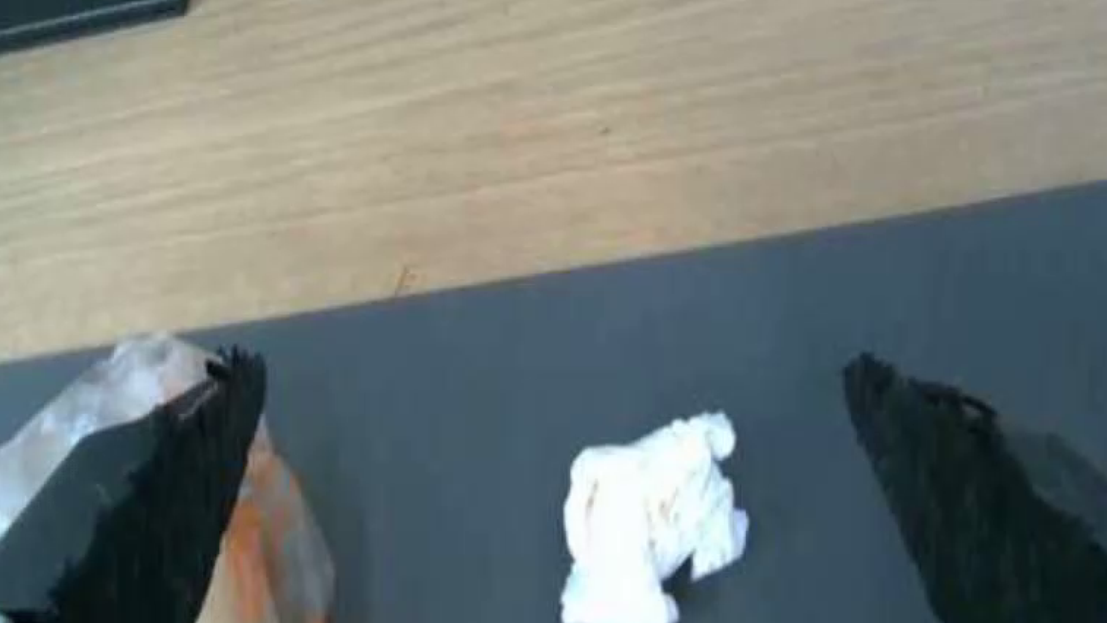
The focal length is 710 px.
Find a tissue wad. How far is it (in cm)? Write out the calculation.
Position in the image: (651, 530)
Opposite edges: (563, 528), (747, 528)
Size in pixels = 747 − 563 = 184 px
True size ≈ 4.9 cm
Depth = focal length × true size / size in pixels = 710 × 4.9 / 184 = 18.9 cm
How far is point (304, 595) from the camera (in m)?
0.190
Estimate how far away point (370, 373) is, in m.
0.245
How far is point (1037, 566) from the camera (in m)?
0.081
